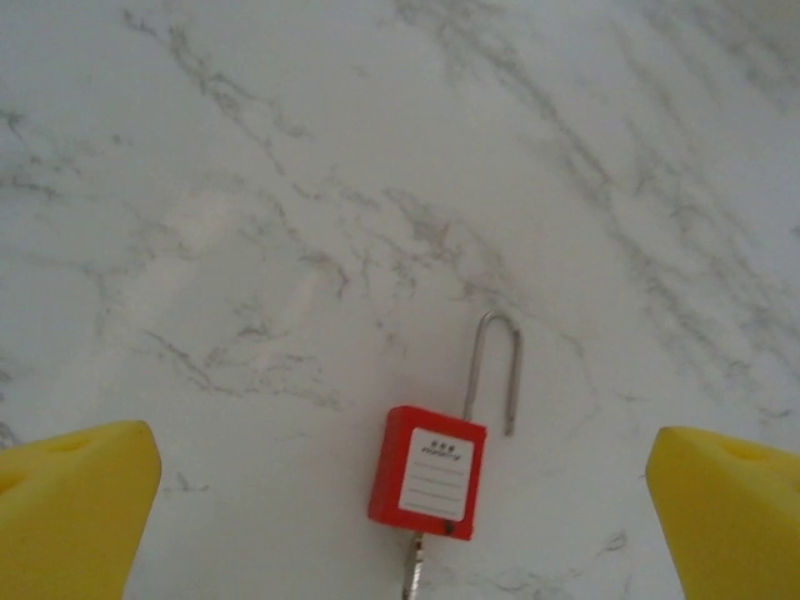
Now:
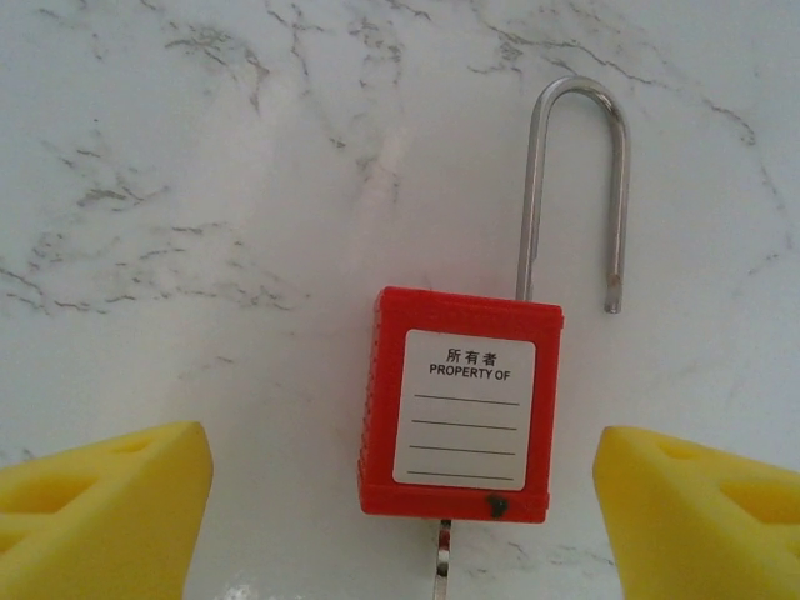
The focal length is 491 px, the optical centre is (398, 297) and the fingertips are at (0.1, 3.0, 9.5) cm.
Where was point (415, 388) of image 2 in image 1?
[414, 458]
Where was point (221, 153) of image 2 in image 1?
[318, 318]
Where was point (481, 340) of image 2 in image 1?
[448, 438]
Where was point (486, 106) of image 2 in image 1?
[454, 317]
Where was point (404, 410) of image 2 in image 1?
[407, 470]
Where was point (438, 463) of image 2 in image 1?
[421, 500]
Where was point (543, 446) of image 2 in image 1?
[473, 499]
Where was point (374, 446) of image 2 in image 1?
[391, 487]
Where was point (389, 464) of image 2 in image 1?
[397, 497]
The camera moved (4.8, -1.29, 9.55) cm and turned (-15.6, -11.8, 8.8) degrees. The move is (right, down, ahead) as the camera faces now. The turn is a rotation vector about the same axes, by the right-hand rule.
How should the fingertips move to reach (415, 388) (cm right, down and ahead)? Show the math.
Same point in image 1: (414, 458)
Lens distortion: small
Corrected for the turn = (414, 458) rotated by (15.6, 11.8, -8.8) degrees = (528, 310)
Disparity in x = 528 - 415 = 113 px
Pixels from centre = 528 - 398 = 130 px
Depth = (focal length * move right - pixels from centre * move ahead) / disparity = (491 * 4.8 - 130 * 9.55) / 113 = (2356.8 - 1241.5) / 113 = 1115.3 / 113 = 9.9 cm
Right of the camera = (x - centre x) * depth / focal length = (415 - 398) * 9.9 / 491 = 0.3 cm
Down from the camera = (y - centre y) * depth / focal length = (388 - 297) * 9.9 / 491 = 1.8 cm
Offset = (right, down, depth) - fingertips = (0.3, 1.8, 9.9) - (0.1, 3.0, 9.5) = (0.2, -1.2, 0.4) cm
Between the fingers? maybe
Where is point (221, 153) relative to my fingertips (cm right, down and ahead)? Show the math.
Same point in image 1: (318, 318)
Lens distortion: small
Corrected for the turn = (318, 318) rotated by (15.6, 11.8, -8.8) degrees = (413, 187)
Disparity in x = 413 - 221 = 192 px
Pixels from centre = 413 - 398 = 15 px
Depth = (focal length * move right - pixels from centre * move ahead) / disparity = (491 * 4.8 - 15 * 9.55) / 192 = (2356.8 - 143.25) / 192 = 2213.55 / 192 = 11.5 cm
Right of the camera = (x - centre x) * depth / focal length = (221 - 398) * 11.5 / 491 = -4.1 cm
Down from the camera = (y - centre y) * depth / focal length = (153 - 297) * 11.5 / 491 = -3.4 cm
Offset = (right, down, depth) - fingertips = (-4.1, -3.4, 11.5) - (0.1, 3.0, 9.5) = (-4.2, -6.4, 2.0) cm
Between the fingers? no
